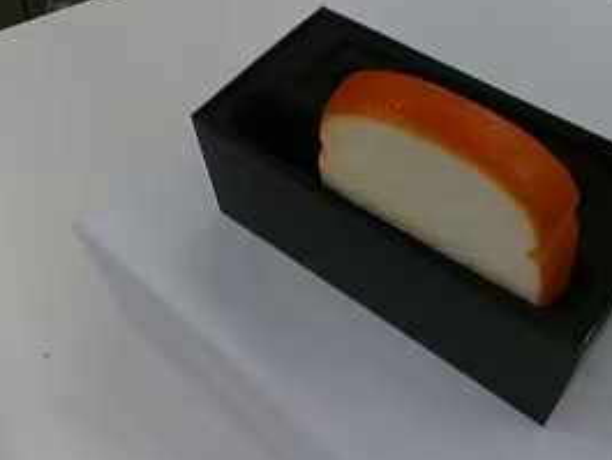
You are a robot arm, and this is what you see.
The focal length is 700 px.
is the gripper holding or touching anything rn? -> No gripper is visible in the photo, so nothing can be seen being held or touched by it.
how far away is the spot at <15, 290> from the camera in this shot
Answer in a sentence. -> The z-distance from the camera to the spot at <15, 290> is 19.0 inches.
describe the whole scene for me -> A black rectangular box sits on a white surface, with what looks like a toy slice of bread standing upright inside it. The slice has a pale face and an orange-brown crust. A small dark area shows past the surface at the top left.
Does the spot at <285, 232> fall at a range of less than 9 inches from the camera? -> No
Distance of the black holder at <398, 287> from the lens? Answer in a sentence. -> Measured from the camera, the black holder at <398, 287> is 11.8 inches away.
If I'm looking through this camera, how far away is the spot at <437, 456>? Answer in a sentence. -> From the viewpoint of this photo, the spot at <437, 456> is 11.6 inches away.
